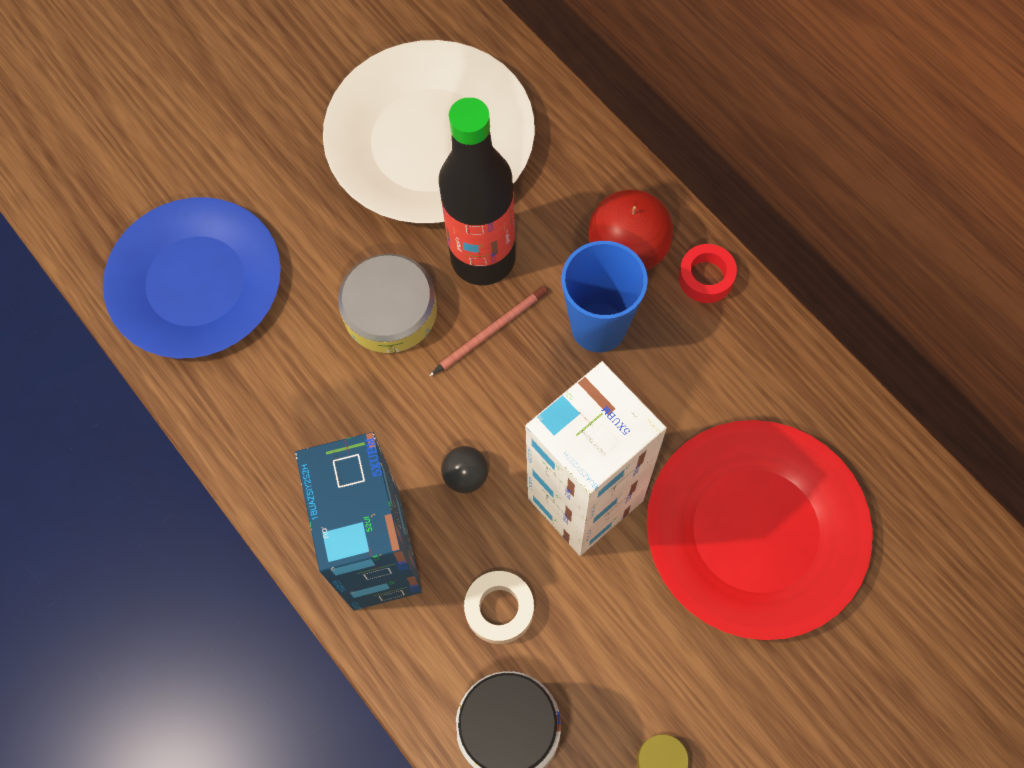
- the ball located at <464, 469> camera range: 98 cm
- distant one of the box located at <357, 521>, the can located at <388, 303>: the can
- the box located at <357, 521> / the can located at <388, 303> distance: 26 cm
- camera-to-spot at <365, 582> distance: 89 cm
- further back: the spot at <396, 756> or the spot at <847, 717>: the spot at <396, 756>
